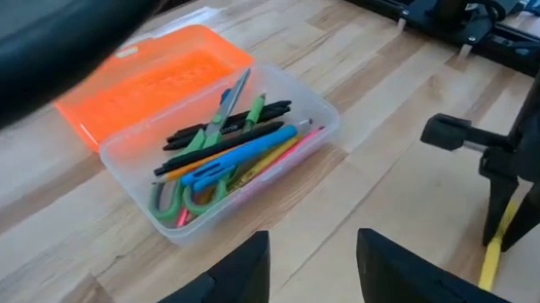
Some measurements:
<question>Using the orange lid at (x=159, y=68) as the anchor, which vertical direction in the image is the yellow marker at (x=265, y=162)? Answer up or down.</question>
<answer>down</answer>
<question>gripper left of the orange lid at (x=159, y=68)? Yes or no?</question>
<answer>no</answer>
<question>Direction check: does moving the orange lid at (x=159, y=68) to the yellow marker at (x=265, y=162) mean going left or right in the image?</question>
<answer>right</answer>
